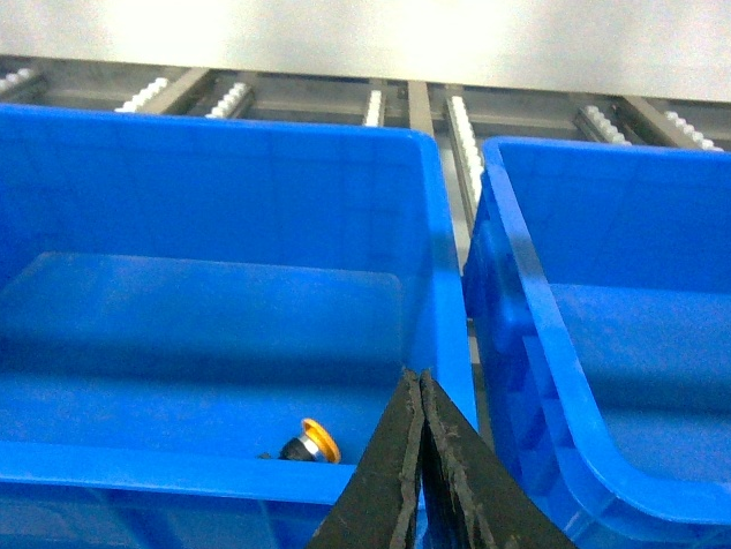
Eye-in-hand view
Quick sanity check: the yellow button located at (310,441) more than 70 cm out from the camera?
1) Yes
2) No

2

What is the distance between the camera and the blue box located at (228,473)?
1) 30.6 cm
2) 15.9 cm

2

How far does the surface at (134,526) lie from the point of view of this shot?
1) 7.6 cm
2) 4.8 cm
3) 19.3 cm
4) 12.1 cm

3

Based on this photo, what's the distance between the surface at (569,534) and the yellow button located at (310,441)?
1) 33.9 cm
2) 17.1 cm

2

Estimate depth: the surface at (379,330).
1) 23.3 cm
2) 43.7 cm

2

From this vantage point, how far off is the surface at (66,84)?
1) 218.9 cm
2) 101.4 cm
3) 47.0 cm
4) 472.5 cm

2

